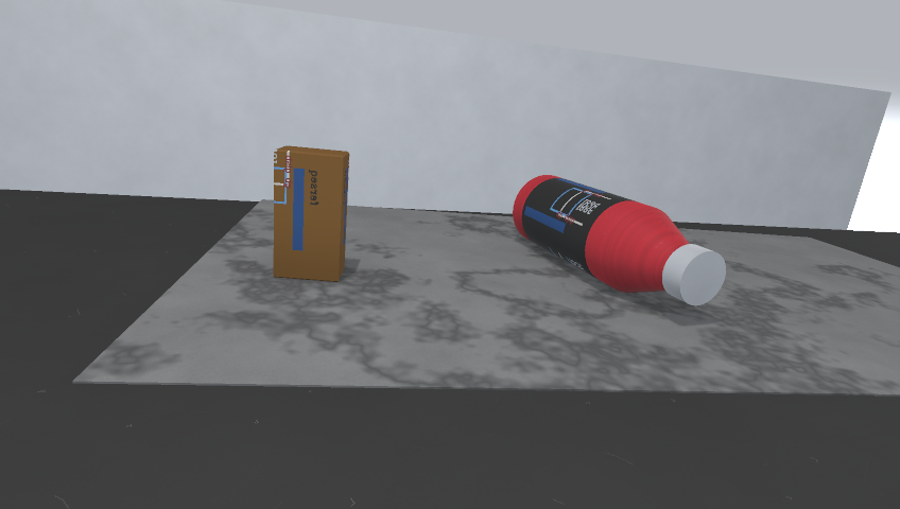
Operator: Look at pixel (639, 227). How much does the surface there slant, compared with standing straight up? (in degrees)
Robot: 46°
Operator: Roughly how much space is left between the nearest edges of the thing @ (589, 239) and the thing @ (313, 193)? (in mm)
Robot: 139 mm
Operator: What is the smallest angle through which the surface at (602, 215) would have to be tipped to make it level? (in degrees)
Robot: 49°
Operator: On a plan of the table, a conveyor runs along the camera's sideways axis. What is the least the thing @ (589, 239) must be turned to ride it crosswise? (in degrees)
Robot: 22°
